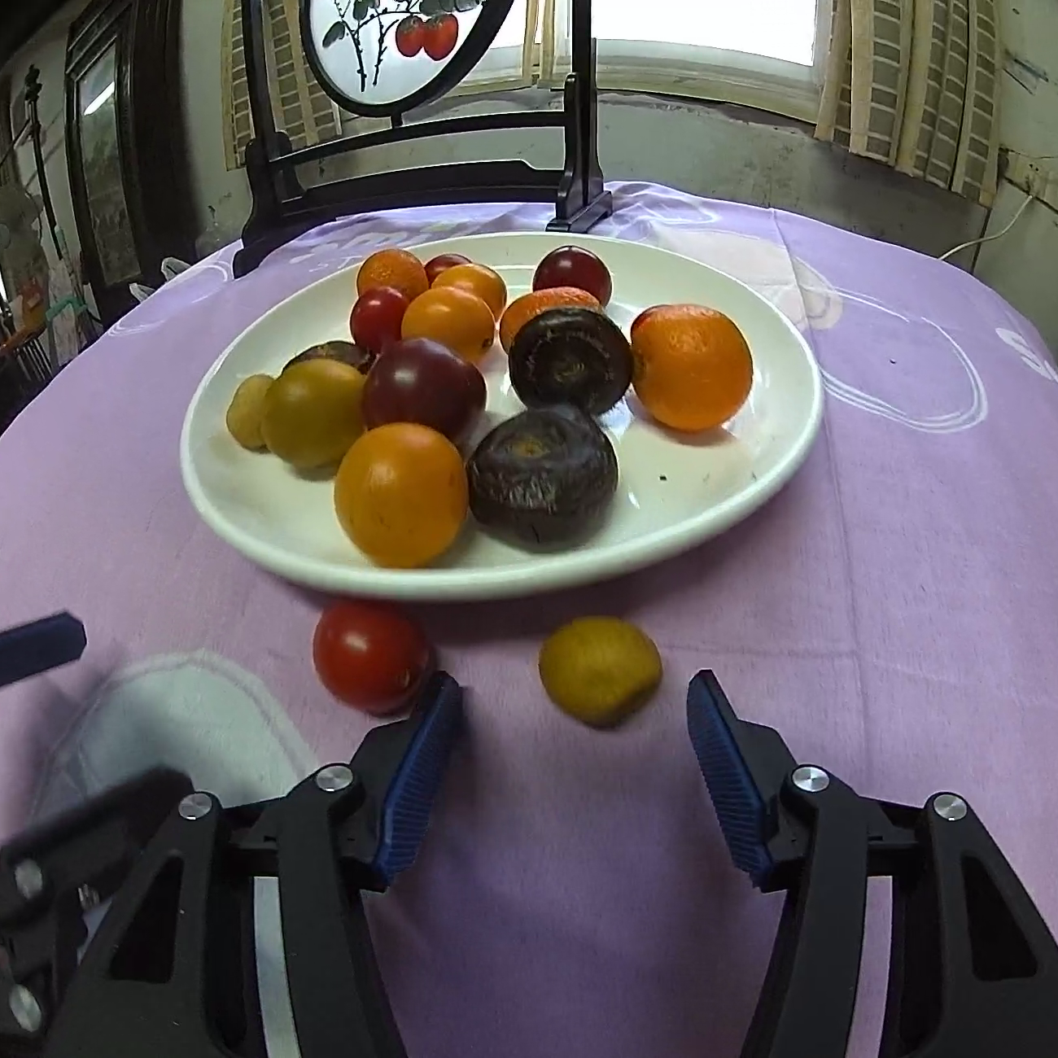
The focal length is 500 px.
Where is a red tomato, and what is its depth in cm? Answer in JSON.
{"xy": [368, 656], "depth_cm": 10.7}
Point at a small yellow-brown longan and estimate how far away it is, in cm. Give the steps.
Pixel: (600, 670)
Opposite edges: (559, 628), (639, 708)
Apparent size = √((639 - 559)² + (708 - 628)²) = 113 px
Actual size ≈ 2.6 cm
Depth = focal length · actual size / apparent size = 500 · 2.6 / 113 = 11.5 cm
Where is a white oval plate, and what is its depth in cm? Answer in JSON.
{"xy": [734, 503], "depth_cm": 11.5}
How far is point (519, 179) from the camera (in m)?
0.328
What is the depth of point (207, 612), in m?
0.134
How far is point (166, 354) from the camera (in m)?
0.253
